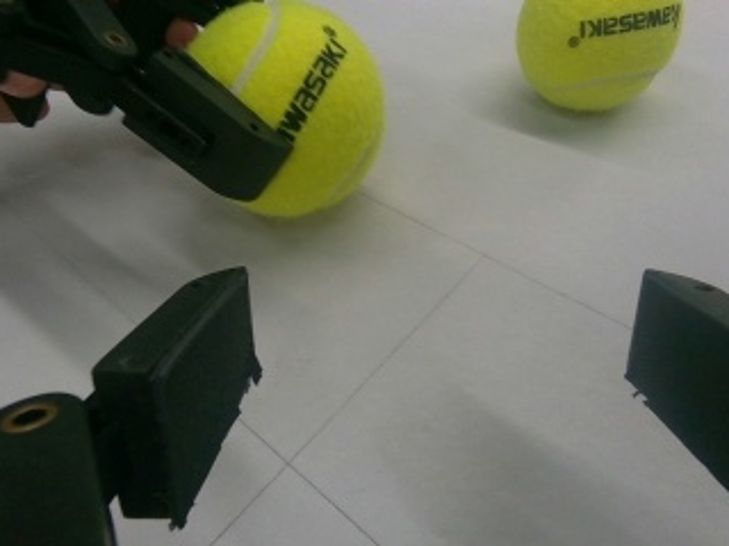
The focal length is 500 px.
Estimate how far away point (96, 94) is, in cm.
13.0
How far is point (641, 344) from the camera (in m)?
0.091
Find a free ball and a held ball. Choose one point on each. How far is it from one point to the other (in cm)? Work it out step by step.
Free ball: at (598, 44), depth ~ 19.0 cm
Held ball: at (306, 103), depth ~ 14.2 cm
Offset across the image ~ 11.1 cm
Depth offset = 19.0 - 14.2 = 4.8 cm
Straight-line distance = sqrt(offset across the image**2 + depth offset**2) = sqrt(11.1**2 + 4.8**2) = 12.1 cm
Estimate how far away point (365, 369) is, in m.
0.145
